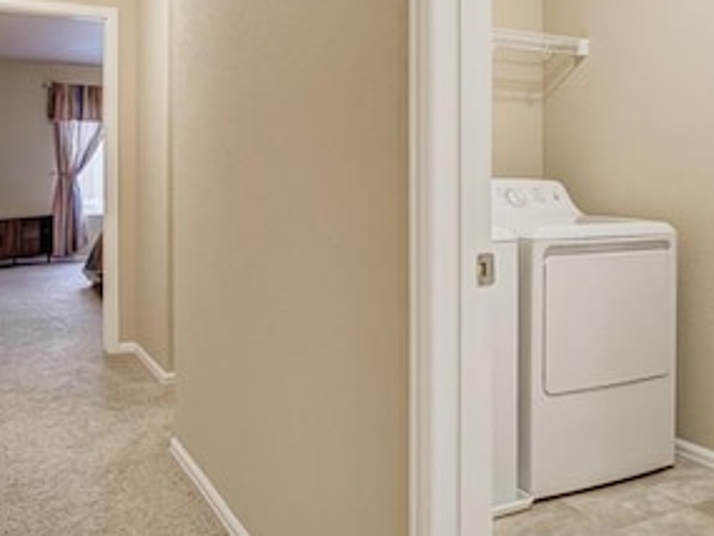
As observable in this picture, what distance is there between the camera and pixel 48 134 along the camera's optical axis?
928 centimetres

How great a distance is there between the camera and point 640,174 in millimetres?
3150

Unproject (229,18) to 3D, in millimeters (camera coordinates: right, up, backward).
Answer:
(-418, 824, -2368)

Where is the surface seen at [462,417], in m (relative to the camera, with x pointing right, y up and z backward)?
(0.20, -0.27, -1.38)

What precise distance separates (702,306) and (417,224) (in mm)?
2076

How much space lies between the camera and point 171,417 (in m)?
3.67

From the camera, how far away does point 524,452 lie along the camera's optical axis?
8.82 feet

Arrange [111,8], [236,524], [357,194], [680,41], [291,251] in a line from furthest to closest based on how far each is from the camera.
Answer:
[111,8]
[680,41]
[236,524]
[291,251]
[357,194]

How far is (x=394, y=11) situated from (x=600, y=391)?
1.83 meters

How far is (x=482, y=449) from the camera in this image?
1.41 meters

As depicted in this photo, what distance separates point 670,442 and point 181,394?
6.39 ft

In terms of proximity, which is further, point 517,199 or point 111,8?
point 111,8

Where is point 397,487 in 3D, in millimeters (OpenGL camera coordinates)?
(82, -422, -1511)

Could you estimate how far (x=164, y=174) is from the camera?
163 inches

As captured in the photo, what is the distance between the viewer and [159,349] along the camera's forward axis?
14.2 feet

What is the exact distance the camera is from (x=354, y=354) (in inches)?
65.8

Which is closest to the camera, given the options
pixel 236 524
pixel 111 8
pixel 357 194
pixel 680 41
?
pixel 357 194

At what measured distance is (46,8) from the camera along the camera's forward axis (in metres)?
4.41

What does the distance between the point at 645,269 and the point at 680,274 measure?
0.34 metres

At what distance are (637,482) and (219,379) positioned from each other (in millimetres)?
1616

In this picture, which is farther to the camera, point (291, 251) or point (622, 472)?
point (622, 472)

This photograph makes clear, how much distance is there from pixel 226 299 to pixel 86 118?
7.77 m

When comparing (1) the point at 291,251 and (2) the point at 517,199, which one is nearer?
(1) the point at 291,251
